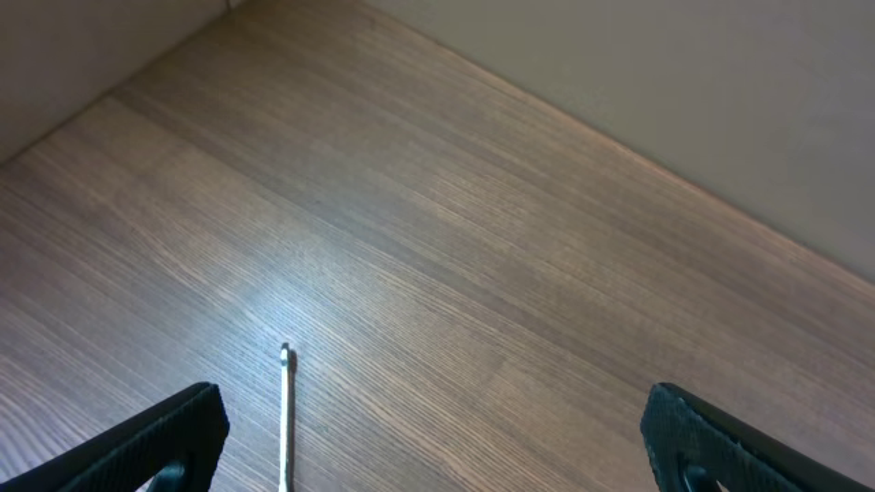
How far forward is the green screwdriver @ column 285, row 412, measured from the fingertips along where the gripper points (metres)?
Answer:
0.174 metres along the approach axis.
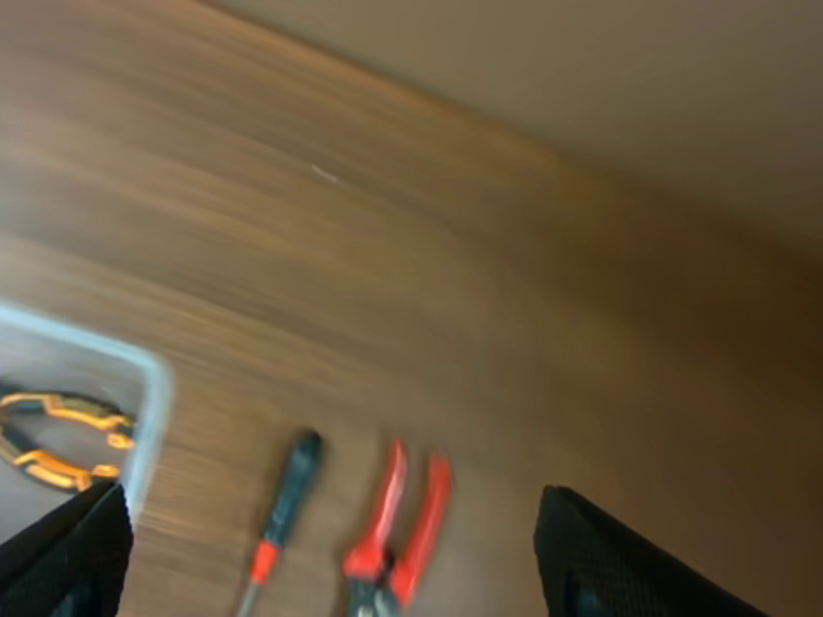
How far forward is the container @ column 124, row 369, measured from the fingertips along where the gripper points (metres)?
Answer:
0.246 metres along the approach axis.
